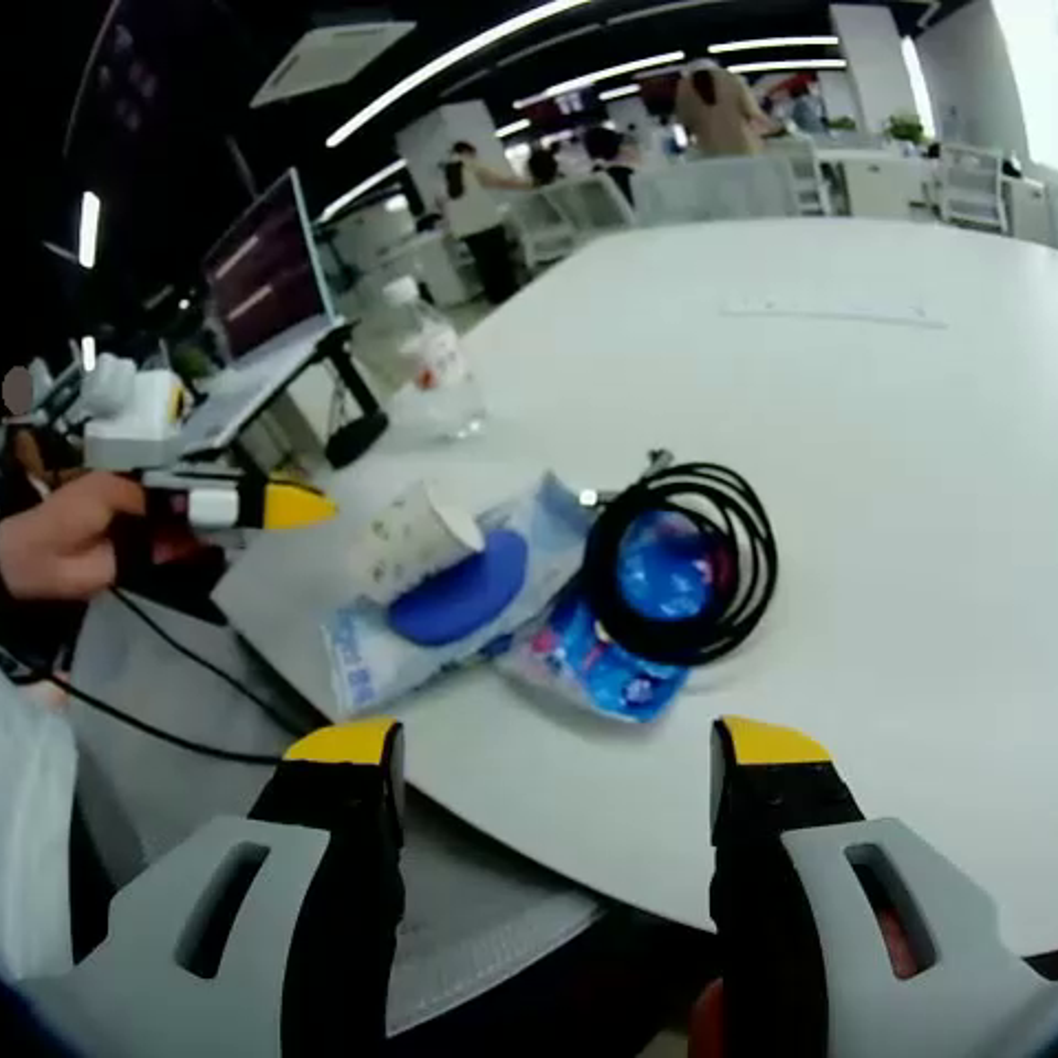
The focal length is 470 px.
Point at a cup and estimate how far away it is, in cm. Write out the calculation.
Position in the image: (419, 534)
Edges: (389, 506), (428, 575)
Size in pixels = √((428 − 389)² + (575 − 506)²) = 79 px
Real size ≈ 5.1 cm
Distance from the camera = focal length × real size ÷ size in pixels = 470 × 5.1 ÷ 79 = 30.3 cm
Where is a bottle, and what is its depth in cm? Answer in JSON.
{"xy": [424, 336], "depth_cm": 40.8}
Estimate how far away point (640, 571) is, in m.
0.267
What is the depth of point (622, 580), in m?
0.258
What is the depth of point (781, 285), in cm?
51.4
